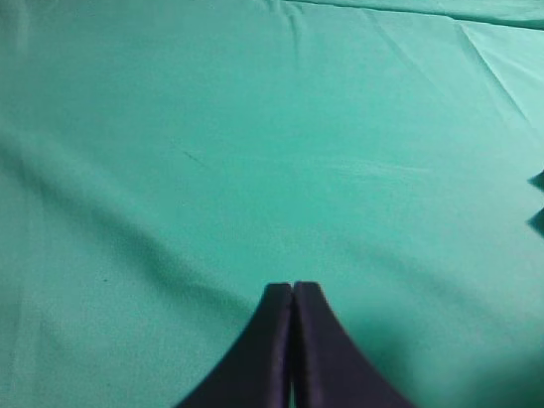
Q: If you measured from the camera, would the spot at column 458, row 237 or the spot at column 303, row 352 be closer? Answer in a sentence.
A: The spot at column 303, row 352 is nearer.
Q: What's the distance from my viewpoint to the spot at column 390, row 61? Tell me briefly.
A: 0.460 meters, roughly.
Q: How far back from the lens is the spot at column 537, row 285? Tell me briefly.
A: Depth: 0.276 meters.
